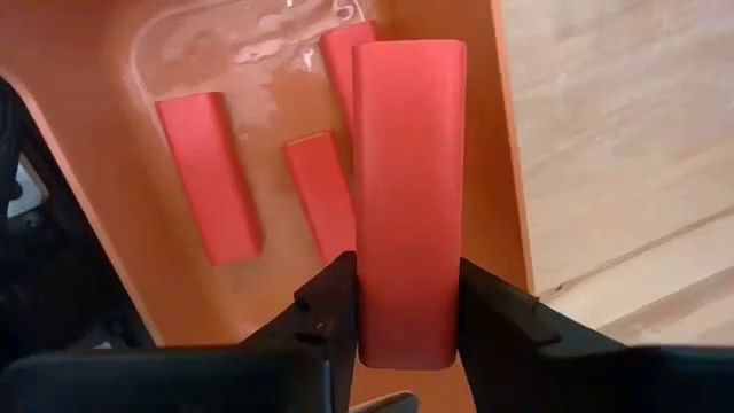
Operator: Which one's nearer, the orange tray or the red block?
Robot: red block
